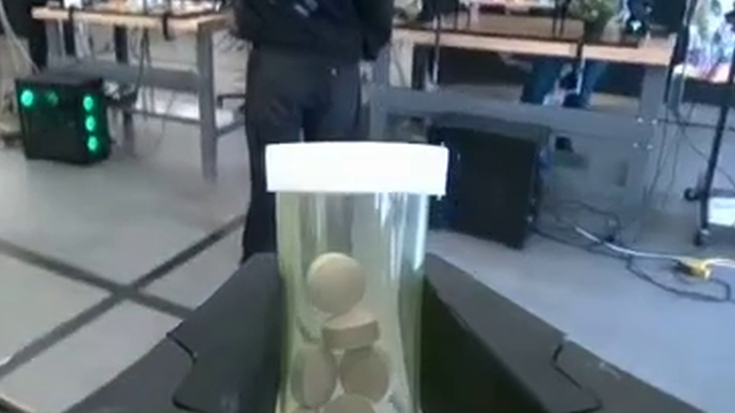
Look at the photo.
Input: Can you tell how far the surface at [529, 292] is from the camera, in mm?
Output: approximately 2704 millimeters
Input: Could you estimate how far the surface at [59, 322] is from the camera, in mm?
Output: approximately 2307 millimeters
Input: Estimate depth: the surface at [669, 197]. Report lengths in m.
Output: approximately 3.621 meters
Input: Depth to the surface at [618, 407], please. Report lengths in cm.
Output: approximately 6.5 centimeters
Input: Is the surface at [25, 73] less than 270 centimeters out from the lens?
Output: no
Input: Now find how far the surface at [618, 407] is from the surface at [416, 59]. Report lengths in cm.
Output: approximately 352.1 centimeters
